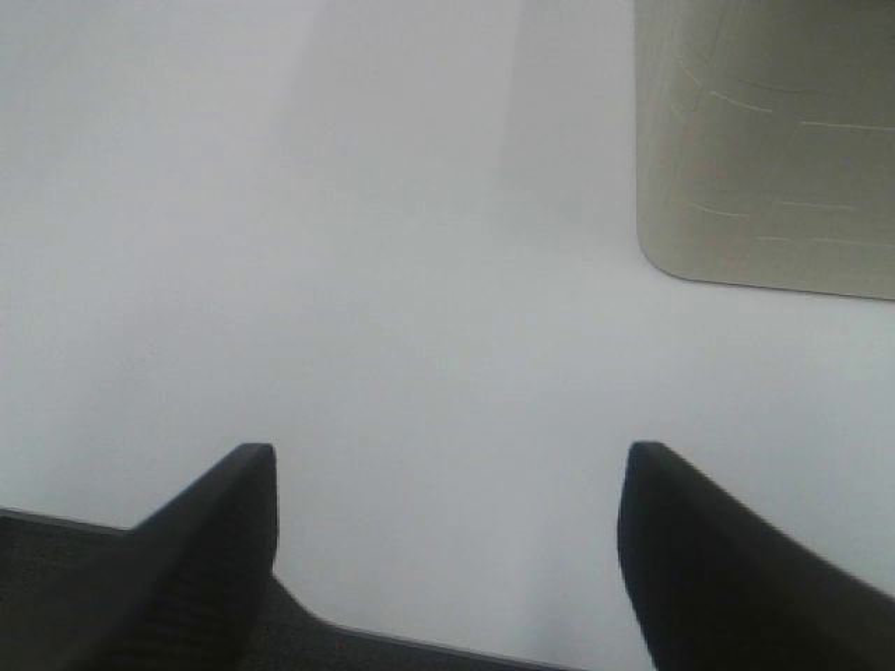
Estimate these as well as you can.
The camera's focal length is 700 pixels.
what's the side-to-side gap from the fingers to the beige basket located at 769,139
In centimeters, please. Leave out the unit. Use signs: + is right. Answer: +13.9
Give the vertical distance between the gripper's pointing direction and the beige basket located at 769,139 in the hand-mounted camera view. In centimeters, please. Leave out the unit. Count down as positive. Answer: -3.4
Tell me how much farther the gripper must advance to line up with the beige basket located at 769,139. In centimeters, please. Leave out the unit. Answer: 19.9
